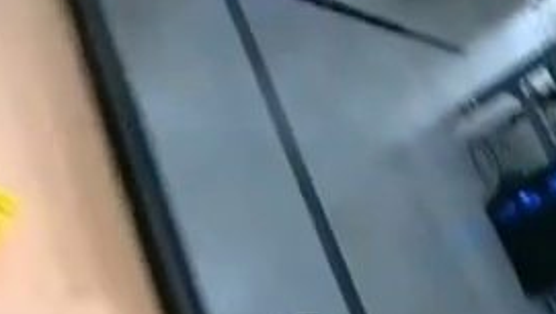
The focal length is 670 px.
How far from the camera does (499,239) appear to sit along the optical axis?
9.121 ft

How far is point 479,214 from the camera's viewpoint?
275.5 centimetres

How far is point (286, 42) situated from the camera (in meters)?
2.447

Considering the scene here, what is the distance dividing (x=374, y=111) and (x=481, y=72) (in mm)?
1325

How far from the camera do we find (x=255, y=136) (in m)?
2.032

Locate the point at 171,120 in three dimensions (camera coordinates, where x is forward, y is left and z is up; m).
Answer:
(1.834, 0.270, 0.091)

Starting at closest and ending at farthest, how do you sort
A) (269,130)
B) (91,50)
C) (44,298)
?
(44,298), (91,50), (269,130)

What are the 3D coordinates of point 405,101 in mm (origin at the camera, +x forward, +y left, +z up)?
(2835, -542, 234)

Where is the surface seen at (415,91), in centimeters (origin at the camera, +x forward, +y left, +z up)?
(296.3, -61.2, 29.0)

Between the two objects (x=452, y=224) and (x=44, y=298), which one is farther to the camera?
(x=452, y=224)

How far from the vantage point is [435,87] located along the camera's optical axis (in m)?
3.156

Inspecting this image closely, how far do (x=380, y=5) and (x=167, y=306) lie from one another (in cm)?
297.1

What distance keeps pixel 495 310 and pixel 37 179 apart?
2.312 meters

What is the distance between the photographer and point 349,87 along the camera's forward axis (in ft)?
8.491

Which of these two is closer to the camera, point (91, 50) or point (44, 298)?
point (44, 298)

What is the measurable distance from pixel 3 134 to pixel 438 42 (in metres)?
3.294

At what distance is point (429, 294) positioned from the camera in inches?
85.93

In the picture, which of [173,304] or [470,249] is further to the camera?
[470,249]

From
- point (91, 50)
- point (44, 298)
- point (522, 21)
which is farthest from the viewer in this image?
point (522, 21)

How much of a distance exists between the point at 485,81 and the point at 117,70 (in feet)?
11.101

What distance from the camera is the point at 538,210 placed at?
268.6cm

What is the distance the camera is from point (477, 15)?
13.191 ft

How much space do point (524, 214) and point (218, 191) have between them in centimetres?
151.8
